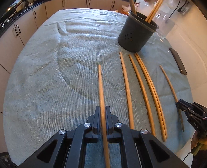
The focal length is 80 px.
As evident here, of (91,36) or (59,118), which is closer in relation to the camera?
(59,118)

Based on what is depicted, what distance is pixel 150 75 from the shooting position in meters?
0.186

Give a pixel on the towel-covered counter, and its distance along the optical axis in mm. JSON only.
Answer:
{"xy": [49, 78], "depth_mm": 132}

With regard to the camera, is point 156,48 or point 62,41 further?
point 156,48

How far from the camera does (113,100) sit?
14.1 cm

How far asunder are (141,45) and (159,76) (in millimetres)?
98

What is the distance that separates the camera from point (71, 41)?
179 millimetres

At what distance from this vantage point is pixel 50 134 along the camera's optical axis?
9.4 cm

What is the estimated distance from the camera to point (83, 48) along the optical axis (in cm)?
17.6

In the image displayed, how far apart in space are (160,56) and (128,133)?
305 millimetres

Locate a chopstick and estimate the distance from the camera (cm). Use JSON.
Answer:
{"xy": [100, 84], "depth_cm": 14.7}

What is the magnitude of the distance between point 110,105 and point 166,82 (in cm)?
18.8

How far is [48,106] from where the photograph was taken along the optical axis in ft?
0.367

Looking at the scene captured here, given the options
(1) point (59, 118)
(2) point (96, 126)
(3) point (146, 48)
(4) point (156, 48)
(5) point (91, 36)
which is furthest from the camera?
(4) point (156, 48)

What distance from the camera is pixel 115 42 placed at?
8.17 inches

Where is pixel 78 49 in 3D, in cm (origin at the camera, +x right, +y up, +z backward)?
(-5.6, 7.8, -17.1)

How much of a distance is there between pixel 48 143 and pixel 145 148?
7.4 centimetres

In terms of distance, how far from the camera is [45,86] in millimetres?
124

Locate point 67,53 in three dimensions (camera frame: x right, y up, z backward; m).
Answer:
(-0.080, 0.069, -0.161)
